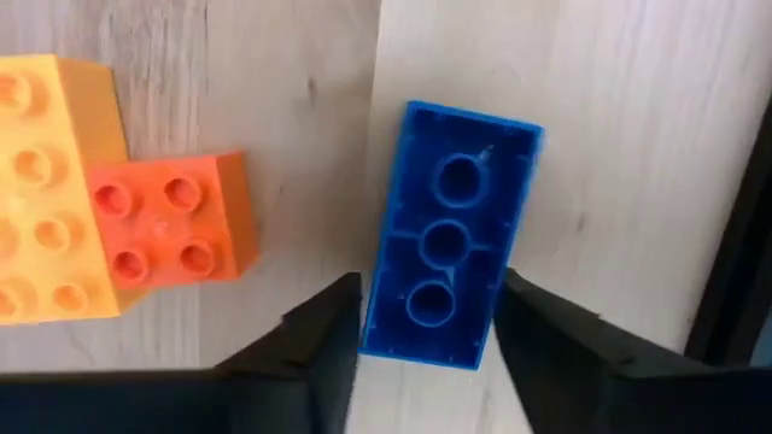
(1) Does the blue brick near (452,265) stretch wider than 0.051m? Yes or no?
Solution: No
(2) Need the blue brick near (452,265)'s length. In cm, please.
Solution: 6.0cm
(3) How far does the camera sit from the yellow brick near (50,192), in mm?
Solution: 89mm
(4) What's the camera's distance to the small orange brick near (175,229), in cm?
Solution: 9.2cm
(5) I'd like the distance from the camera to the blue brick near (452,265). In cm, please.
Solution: 8.9cm
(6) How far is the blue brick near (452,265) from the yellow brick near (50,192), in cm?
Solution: 9.4cm
